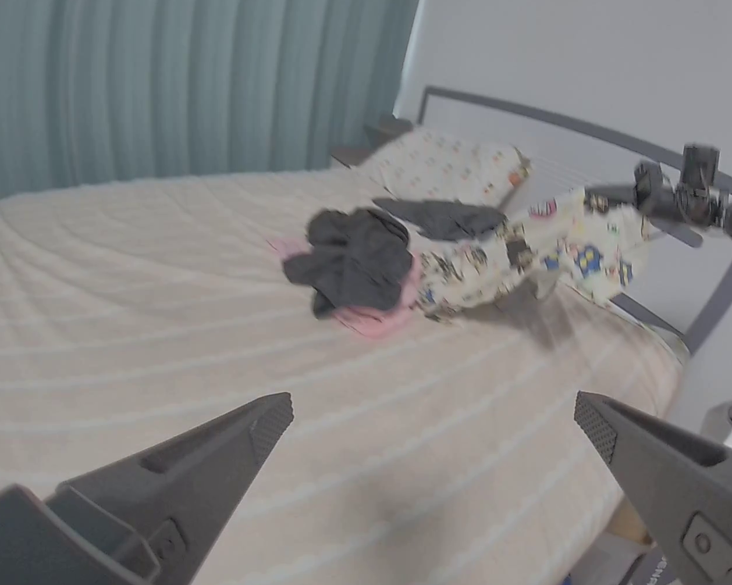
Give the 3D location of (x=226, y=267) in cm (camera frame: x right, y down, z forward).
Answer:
(-30.7, -4.8, 65.0)

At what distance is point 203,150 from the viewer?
1.280m

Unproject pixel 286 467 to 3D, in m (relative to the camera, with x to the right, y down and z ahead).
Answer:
(-0.102, 0.211, 0.348)

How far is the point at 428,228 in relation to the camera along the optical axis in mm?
879

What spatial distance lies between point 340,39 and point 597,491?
185.7 centimetres

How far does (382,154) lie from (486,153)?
1.539 feet

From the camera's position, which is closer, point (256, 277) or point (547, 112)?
point (256, 277)

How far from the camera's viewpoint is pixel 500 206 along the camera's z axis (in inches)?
39.76

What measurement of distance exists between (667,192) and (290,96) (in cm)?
153.6

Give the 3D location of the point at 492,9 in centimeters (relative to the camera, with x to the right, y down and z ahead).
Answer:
(45.3, -112.9, 80.3)

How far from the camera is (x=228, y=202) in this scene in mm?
913

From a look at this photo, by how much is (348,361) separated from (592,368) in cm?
47.0

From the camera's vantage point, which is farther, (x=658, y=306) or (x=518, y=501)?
(x=658, y=306)

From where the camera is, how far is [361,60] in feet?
4.376

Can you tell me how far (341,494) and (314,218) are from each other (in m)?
0.569

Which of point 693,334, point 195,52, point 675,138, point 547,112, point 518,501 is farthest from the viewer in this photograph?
point 195,52

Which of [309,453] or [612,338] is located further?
[612,338]

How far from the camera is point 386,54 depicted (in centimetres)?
134.4

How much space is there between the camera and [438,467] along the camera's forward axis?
1.173 ft

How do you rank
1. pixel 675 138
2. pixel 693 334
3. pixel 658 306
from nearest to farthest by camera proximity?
pixel 675 138, pixel 693 334, pixel 658 306

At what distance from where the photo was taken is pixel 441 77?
1.157m

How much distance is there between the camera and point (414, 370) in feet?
1.591

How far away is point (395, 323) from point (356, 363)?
4.43 inches
